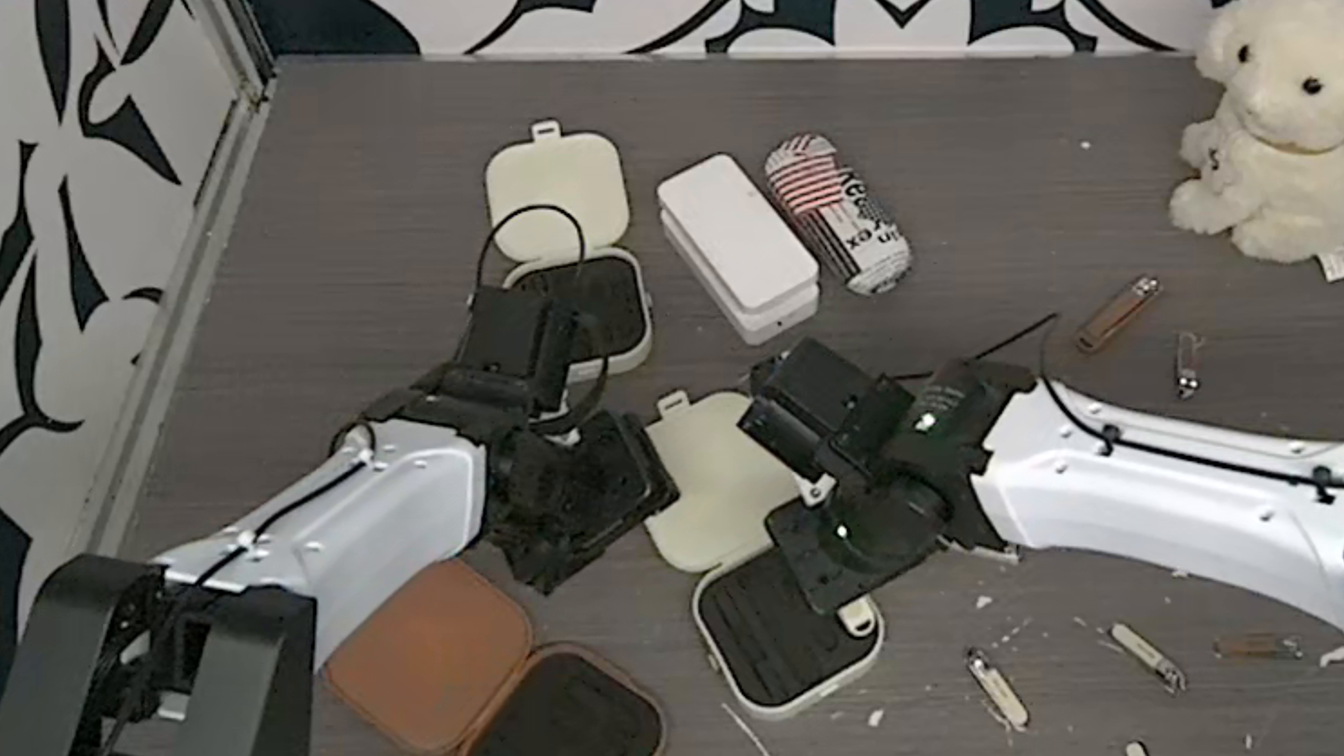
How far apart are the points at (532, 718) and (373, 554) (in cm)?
34.4
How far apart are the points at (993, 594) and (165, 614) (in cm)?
56.6
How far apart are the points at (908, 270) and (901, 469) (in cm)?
43.4
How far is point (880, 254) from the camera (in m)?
1.06
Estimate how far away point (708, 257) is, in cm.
103.8
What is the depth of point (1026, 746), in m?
0.86
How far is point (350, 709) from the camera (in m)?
0.83
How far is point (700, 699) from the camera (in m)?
0.87
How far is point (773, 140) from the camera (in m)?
1.13
